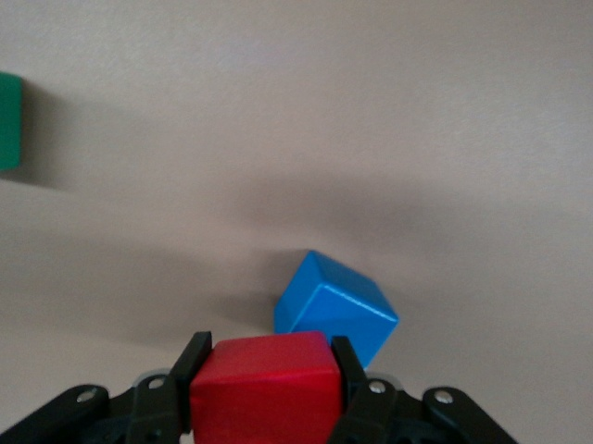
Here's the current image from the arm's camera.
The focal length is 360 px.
Where in the image do you see a blue block, and how far from the camera (in inches)? (335,308), 7.2 inches
Locate the red block with one point. (267,387)
